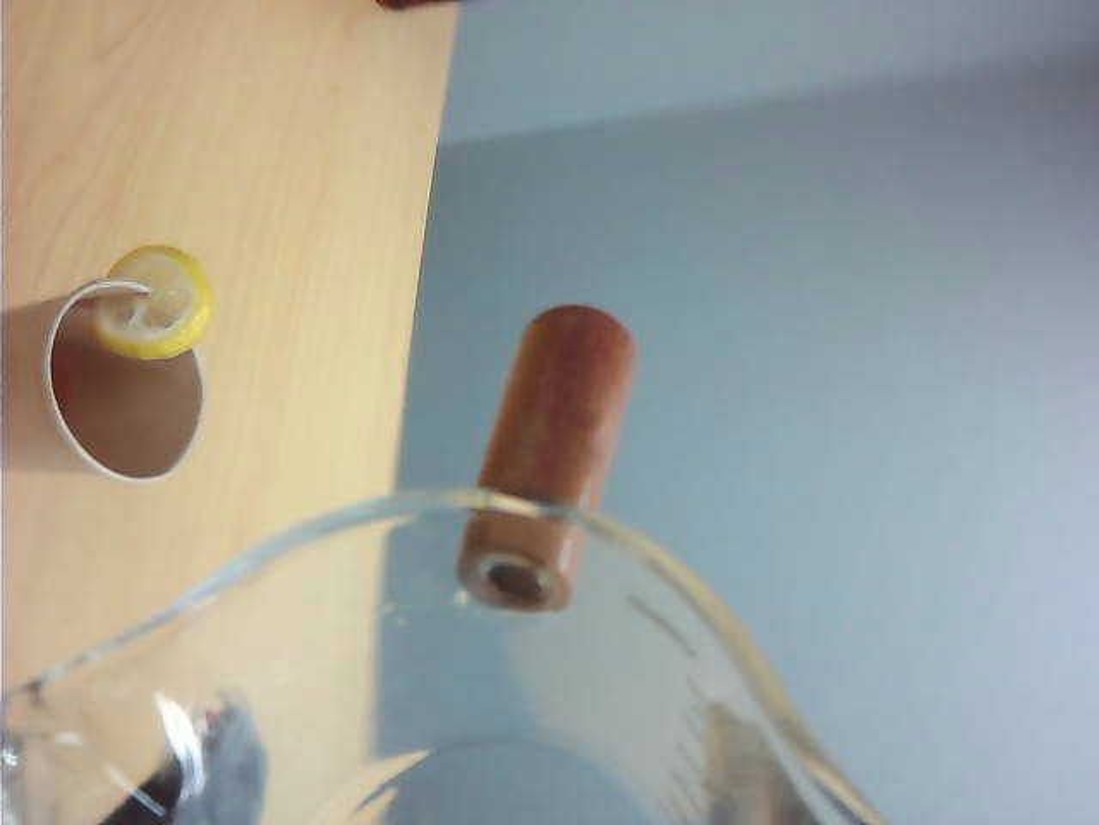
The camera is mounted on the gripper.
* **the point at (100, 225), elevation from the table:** 0.0 centimeters.
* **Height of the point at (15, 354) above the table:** 7.6 centimeters.
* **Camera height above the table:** 30.7 centimeters.
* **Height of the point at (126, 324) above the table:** 8.5 centimeters.
